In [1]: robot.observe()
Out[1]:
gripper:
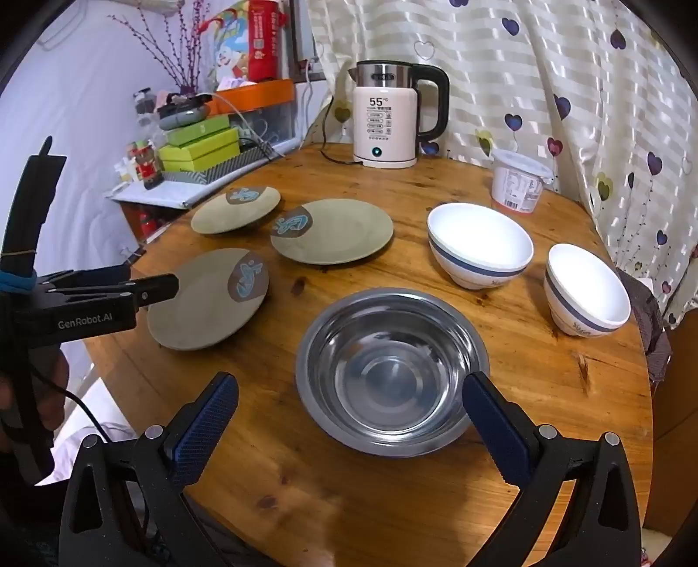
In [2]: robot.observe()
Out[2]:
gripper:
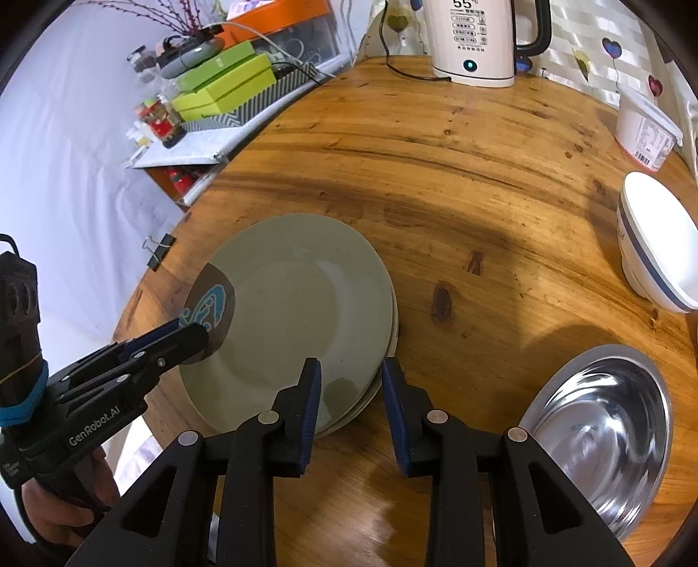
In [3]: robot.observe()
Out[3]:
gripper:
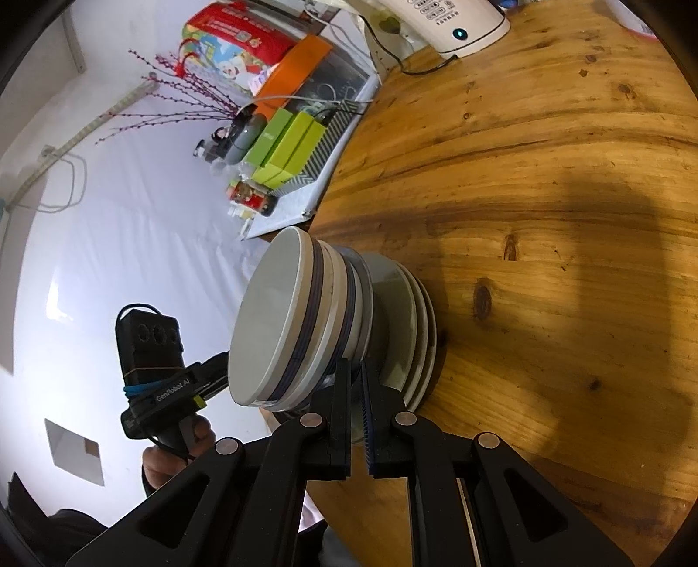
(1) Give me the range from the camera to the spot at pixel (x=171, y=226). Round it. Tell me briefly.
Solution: 94 cm from the camera.
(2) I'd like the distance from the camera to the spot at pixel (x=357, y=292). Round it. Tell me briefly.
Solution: Maybe 14 cm.
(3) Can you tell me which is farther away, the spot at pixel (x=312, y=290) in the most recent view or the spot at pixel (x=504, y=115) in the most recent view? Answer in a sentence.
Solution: It's the spot at pixel (x=504, y=115) in the most recent view.
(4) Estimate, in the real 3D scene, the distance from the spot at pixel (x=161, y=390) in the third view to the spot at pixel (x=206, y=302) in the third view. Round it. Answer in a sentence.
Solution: The distance is about 106 cm.
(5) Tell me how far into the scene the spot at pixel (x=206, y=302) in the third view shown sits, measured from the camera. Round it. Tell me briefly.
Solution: Somewhere near 109 cm.
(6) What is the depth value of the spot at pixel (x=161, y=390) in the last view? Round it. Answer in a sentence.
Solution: It's 16 cm away.
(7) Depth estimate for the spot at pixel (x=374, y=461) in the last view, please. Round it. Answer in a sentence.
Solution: Its depth is about 6 cm.
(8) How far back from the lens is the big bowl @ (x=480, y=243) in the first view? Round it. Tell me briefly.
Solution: Approximately 26 cm.
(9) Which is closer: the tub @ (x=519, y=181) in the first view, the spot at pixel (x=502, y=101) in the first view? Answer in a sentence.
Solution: That would be the tub @ (x=519, y=181) in the first view.
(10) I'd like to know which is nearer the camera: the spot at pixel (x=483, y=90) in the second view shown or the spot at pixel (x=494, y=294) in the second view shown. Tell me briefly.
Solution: The spot at pixel (x=494, y=294) in the second view shown.
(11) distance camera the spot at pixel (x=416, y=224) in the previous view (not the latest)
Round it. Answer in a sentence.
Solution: It's 19 cm away.
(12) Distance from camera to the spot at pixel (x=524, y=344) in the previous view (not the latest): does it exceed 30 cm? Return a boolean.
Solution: false
